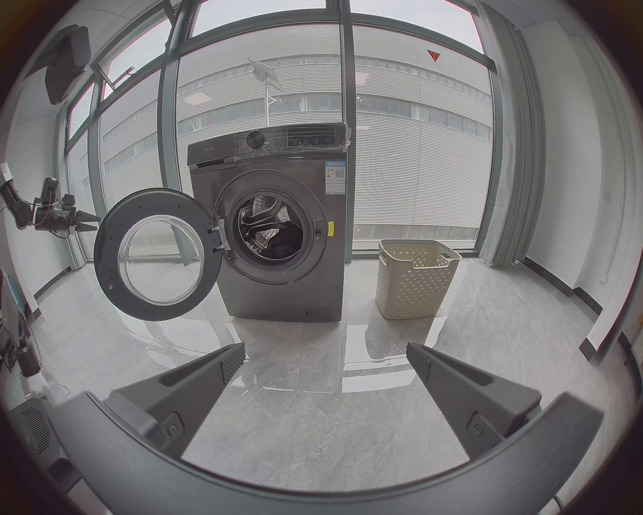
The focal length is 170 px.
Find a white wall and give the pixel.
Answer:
(576, 168)

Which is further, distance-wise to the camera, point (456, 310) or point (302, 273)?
point (456, 310)

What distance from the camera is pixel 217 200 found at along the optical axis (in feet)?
1.88

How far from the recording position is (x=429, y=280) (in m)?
0.71

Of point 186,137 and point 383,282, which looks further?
point 186,137

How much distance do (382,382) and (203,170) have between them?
1.02 meters

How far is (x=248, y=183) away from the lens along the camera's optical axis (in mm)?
549

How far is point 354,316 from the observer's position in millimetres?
867

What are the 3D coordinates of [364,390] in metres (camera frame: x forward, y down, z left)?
(0.518, 0.479, -0.151)

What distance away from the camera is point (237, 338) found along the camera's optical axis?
2.386 feet

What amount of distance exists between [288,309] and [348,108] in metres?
1.26

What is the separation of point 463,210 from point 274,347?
1.86m

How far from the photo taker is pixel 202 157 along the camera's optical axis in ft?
1.61

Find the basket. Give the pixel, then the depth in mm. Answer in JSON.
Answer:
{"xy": [416, 286], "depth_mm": 726}

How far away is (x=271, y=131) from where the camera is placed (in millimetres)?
471

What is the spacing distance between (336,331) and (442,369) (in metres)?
0.78

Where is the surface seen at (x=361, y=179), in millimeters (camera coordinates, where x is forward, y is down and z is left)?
(1196, -571, -288)

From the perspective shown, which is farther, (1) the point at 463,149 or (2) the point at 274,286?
(1) the point at 463,149

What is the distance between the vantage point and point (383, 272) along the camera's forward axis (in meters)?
0.79
